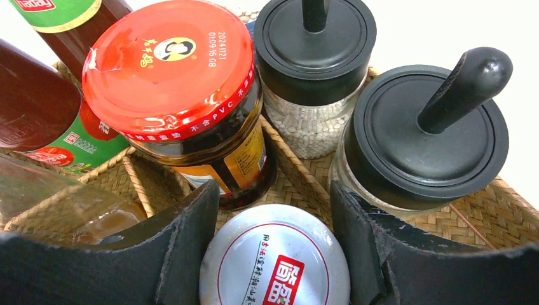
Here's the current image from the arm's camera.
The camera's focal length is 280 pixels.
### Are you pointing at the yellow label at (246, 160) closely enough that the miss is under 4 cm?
Yes.

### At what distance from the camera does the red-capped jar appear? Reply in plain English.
9.6 cm from the camera.

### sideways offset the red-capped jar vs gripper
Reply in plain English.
Just about 3.6 cm to the left.

